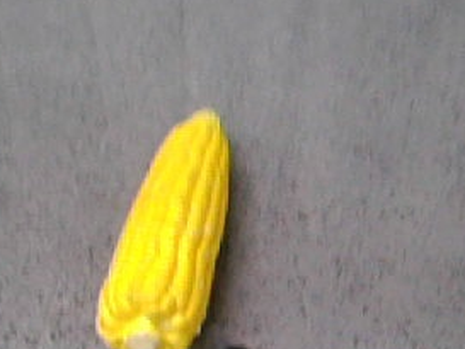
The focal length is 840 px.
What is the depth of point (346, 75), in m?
0.575
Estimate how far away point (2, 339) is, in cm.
40.1
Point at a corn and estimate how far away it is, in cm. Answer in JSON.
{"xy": [152, 302], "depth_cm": 35.6}
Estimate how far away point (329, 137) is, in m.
0.521
